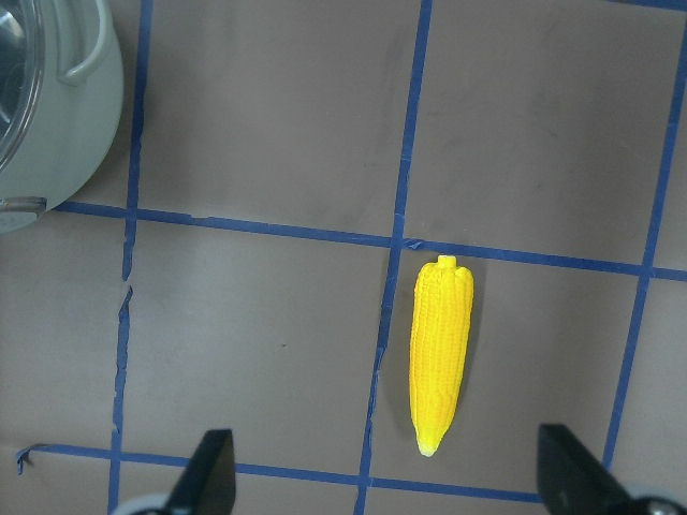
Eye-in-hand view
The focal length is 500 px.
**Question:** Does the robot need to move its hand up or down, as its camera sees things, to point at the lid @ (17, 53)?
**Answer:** up

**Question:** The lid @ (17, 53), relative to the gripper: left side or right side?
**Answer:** left

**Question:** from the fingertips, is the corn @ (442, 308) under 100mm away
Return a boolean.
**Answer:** false

